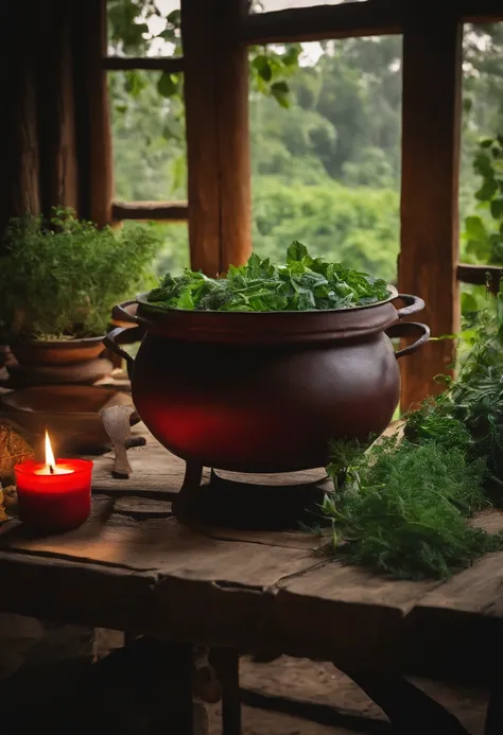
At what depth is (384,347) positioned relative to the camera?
2.37 meters

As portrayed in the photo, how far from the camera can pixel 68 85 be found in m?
3.98

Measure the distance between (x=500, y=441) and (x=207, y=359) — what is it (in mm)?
795

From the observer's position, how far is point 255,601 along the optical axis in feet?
6.55

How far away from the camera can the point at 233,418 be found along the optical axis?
7.23 feet

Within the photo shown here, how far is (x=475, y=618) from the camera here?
1.85 meters

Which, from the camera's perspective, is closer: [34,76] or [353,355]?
[353,355]

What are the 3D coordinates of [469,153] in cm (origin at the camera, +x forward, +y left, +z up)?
(665, -138, 136)

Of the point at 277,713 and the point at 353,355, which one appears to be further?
the point at 277,713

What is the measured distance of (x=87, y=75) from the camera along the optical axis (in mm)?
4008

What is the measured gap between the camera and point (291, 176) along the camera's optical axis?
25.6 feet

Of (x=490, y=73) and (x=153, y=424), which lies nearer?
(x=153, y=424)

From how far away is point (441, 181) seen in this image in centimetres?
340

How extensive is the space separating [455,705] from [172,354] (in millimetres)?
1866

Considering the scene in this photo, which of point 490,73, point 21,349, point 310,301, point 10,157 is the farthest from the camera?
point 490,73

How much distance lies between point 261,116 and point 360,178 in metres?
0.88

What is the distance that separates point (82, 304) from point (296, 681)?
5.06 feet

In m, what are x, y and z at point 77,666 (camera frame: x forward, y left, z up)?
(3.13, 0.52, -0.89)

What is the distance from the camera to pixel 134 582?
2102mm

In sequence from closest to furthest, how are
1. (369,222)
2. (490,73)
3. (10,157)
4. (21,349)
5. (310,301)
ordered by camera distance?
(310,301)
(21,349)
(10,157)
(490,73)
(369,222)

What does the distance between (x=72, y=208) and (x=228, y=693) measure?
198 centimetres

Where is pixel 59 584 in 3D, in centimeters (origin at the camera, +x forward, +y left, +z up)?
(219, 40, -45)

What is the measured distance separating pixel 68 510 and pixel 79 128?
7.08ft
